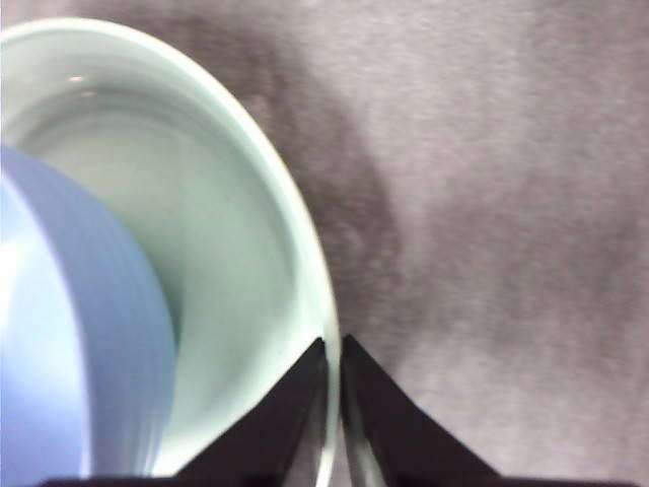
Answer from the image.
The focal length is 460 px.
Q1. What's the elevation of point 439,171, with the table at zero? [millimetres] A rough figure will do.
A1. around 0mm

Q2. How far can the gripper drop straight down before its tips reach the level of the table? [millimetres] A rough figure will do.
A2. around 17mm

